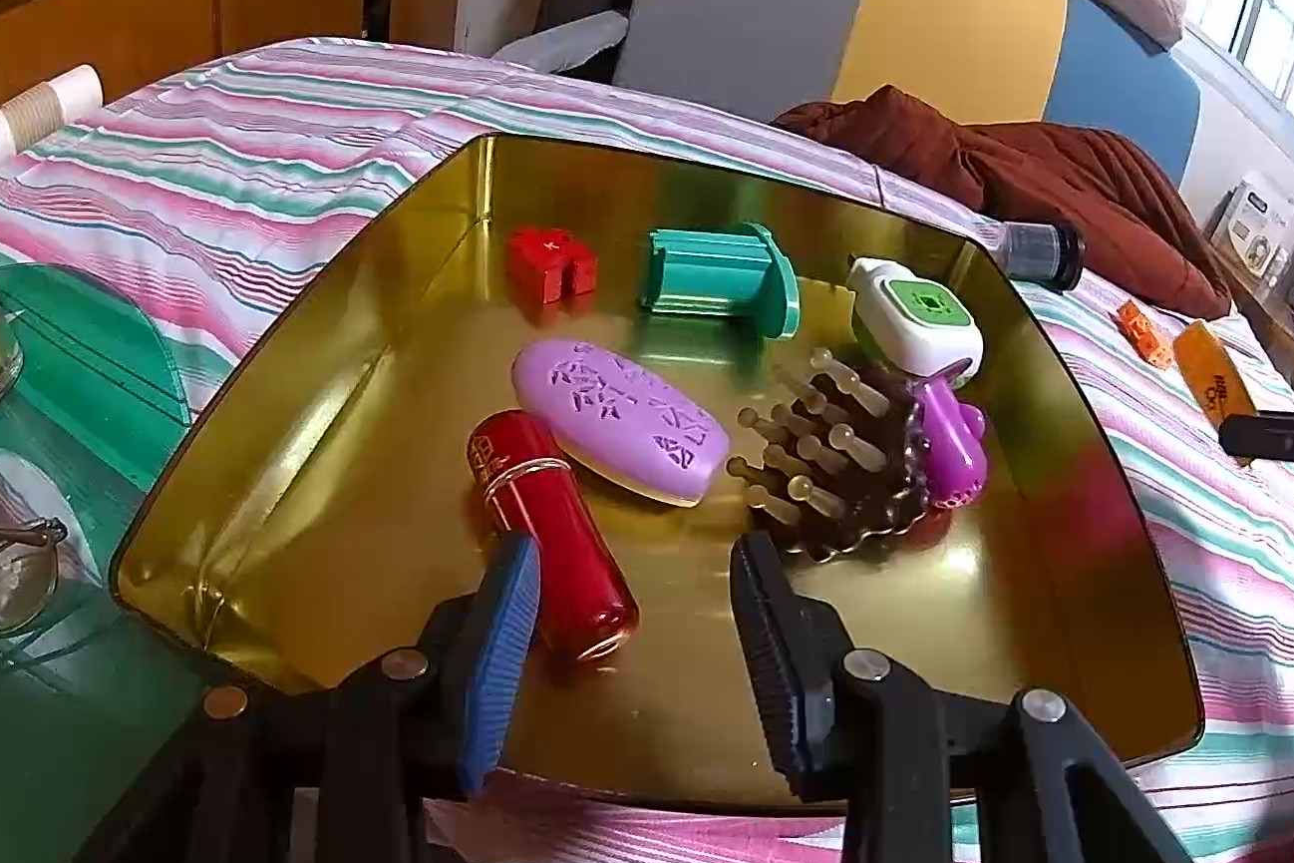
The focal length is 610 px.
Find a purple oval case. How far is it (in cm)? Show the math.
Location: (623, 421)
Endpoints: (513, 363), (716, 472)
Size in pixels = sqrt((716 - 513)^2 + (472 - 363)^2) = 230 px
Physical size ≈ 7.1 cm
Distance from the camera = focal length * physical size / size in pixels = 610 * 7.1 / 230 = 18.8 cm
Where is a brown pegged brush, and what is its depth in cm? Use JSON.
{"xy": [847, 456], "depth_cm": 15.8}
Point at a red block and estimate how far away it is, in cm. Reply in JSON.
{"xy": [548, 266], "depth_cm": 25.7}
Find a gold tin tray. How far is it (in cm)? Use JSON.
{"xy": [329, 446], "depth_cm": 18.6}
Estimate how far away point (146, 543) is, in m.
0.103
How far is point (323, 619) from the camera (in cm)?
14.3
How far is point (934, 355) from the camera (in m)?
0.227
